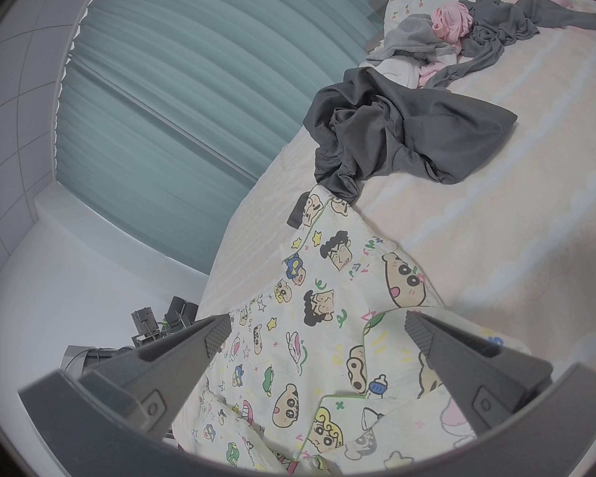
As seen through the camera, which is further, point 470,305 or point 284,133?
point 284,133

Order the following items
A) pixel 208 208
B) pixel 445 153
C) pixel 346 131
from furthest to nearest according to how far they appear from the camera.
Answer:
pixel 208 208, pixel 346 131, pixel 445 153

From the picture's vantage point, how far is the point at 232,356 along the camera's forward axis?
0.362 m

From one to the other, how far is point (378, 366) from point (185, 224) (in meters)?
2.190

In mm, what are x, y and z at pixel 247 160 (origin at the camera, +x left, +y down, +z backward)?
(415, -622, -1408)

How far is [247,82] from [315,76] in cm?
47.2

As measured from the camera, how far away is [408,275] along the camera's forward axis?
0.137 metres

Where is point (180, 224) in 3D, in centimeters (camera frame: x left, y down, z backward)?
(129.4, -13.1, -187.2)

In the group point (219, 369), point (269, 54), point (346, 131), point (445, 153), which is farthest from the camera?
point (269, 54)

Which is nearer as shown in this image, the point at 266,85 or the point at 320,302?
the point at 320,302

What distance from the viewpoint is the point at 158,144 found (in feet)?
4.180

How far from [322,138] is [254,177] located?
1.374 meters

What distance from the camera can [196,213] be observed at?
70.03 inches

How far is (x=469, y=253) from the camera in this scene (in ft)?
0.368

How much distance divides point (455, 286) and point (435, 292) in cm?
1.6

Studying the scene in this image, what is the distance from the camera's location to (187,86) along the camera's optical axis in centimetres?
99.0

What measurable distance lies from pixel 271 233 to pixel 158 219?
1.959 metres

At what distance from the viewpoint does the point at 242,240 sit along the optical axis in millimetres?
763

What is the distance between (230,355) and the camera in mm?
374

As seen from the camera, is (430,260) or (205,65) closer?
(430,260)

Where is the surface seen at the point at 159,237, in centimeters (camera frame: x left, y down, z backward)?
(165.3, 0.9, -196.7)

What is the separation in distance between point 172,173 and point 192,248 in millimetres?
977

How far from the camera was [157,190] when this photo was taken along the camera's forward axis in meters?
1.571
